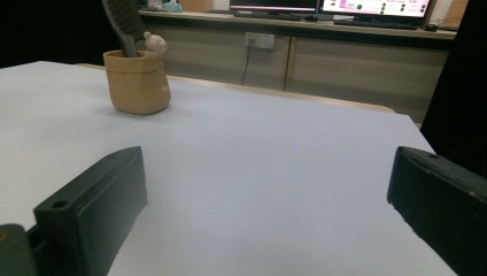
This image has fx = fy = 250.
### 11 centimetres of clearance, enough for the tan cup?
Yep

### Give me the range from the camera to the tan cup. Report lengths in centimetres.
32.4

